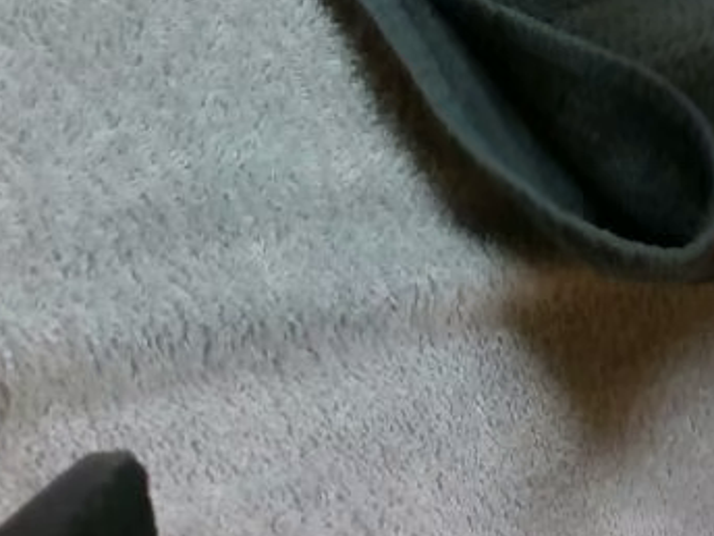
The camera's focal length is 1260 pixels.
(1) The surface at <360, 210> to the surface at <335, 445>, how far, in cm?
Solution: roughly 5.7 centimeters
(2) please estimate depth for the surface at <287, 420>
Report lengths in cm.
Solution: Somewhere near 29.2 centimeters.
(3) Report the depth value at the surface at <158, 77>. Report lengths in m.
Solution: The surface at <158, 77> sits about 0.288 meters away.
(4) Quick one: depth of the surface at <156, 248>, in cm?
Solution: It's 28.1 centimeters away.
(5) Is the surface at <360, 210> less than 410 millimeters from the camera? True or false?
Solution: true
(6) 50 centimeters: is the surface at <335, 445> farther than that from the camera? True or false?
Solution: false
